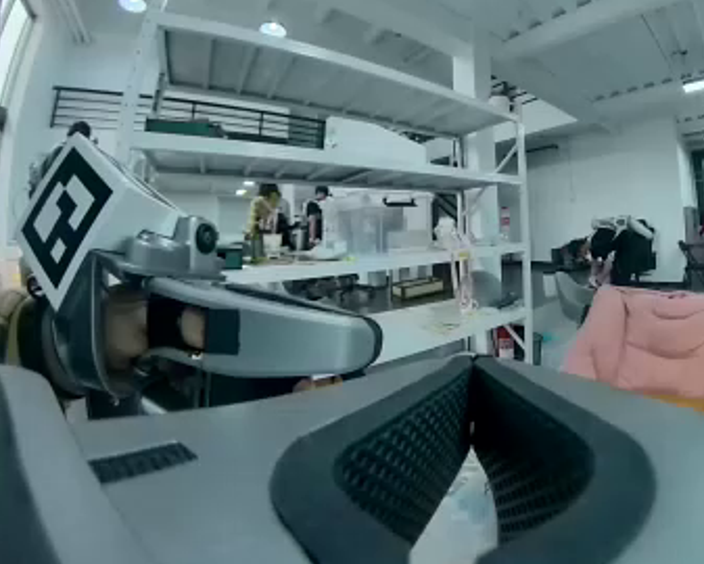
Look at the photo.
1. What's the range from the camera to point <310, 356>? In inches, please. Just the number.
5.6
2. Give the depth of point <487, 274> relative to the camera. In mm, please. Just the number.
2002
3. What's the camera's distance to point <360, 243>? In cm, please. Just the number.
154.6
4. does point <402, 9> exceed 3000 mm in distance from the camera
nope
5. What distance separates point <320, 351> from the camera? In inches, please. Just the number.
5.6
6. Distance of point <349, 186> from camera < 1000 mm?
nope
